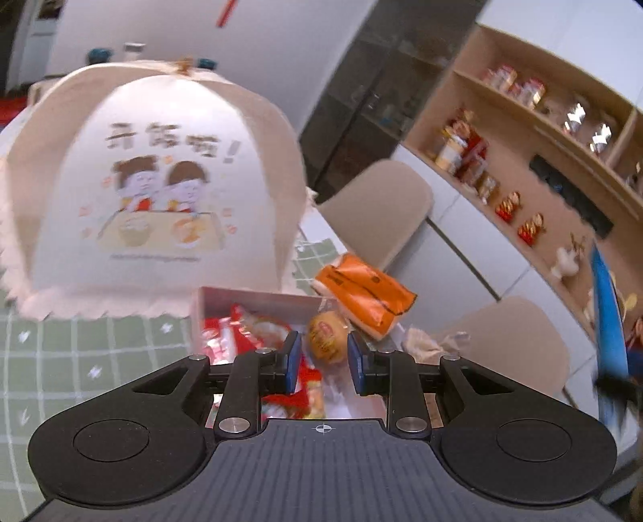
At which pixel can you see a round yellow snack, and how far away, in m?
[325,336], 0.371 m

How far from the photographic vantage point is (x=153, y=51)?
1.156 meters

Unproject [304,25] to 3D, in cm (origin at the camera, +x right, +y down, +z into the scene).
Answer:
(-11.1, -149.7, 143.1)

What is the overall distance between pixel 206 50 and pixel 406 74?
113.7cm

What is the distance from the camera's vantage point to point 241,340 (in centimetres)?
33.6

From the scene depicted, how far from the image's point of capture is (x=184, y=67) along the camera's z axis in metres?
0.411

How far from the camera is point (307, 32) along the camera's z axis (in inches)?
58.04

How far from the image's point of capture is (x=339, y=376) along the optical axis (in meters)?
0.388

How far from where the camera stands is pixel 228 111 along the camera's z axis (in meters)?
0.381

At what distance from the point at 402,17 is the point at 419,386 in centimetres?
195.8

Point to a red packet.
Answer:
(299, 391)

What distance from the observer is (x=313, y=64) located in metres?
1.684

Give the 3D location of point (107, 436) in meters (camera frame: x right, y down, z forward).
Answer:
(-0.048, 0.038, 0.046)

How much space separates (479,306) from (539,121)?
79.4 cm

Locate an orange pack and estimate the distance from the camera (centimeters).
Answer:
(363, 294), 49.1 centimeters

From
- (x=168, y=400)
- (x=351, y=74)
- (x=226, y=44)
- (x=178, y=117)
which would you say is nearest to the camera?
(x=168, y=400)

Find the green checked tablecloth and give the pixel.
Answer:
(60, 353)

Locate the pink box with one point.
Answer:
(257,299)

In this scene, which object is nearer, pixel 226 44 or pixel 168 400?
pixel 168 400

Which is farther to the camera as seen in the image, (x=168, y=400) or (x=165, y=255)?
(x=165, y=255)

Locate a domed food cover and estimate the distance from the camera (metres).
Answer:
(149,188), 0.316 metres

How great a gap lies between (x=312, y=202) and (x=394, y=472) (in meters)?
0.746

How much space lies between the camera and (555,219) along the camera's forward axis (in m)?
1.012
